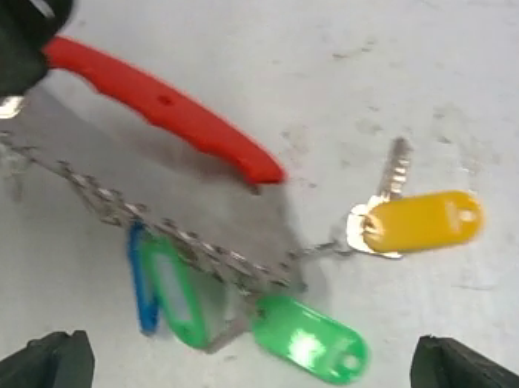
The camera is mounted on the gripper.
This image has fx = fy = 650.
[request] hey, quick one: which side does the key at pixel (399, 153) need to scoot toward to be centred horizontally in the picture?
[reply] left
[request] In the frame, is the green tag at pixel (300, 335) to the right or to the left of the key?
[reply] left
[request] Relative to the yellow tag at pixel (421, 221), is the green tag at pixel (300, 335) on the left or the right in the image?
[reply] left
[request] Is the green tag at pixel (300, 335) sitting left or right of the blue tag at pixel (147, 298) in the photo?
[reply] right
[request] Which way in the image, up or down, should the robot move the key to put it at the yellow tag at pixel (421, 221)?
[reply] down
[request] With the gripper camera view in mind, would the green tag at pixel (300, 335) be narrower than 0.054 m?
[reply] Yes.
[request] The gripper's maximum opening is 0.01 m. Is the yellow tag at pixel (421, 221) too wide to go between the fingers?
[reply] Yes.
